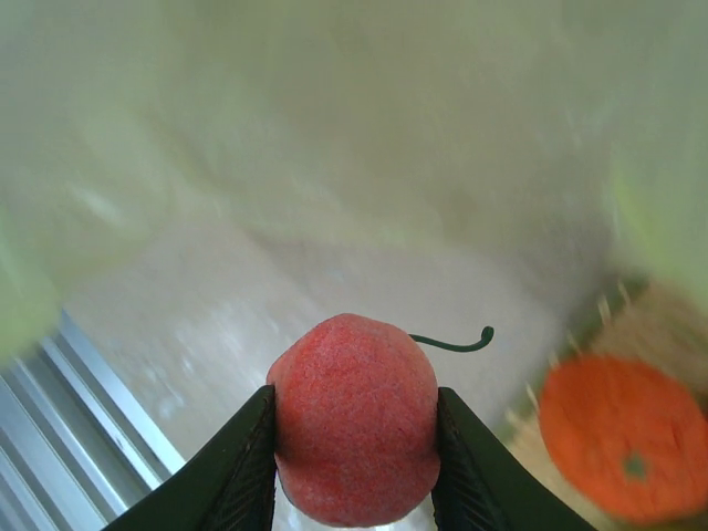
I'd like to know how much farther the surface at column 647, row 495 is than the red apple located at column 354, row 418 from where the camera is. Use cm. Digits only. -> 7.6
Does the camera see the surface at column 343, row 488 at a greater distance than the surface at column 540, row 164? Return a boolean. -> False
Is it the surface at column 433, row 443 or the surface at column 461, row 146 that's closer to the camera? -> surface at column 433, row 443
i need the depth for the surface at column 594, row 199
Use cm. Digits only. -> 22.1
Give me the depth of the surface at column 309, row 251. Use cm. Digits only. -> 25.2
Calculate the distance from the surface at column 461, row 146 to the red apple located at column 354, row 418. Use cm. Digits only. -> 19.2
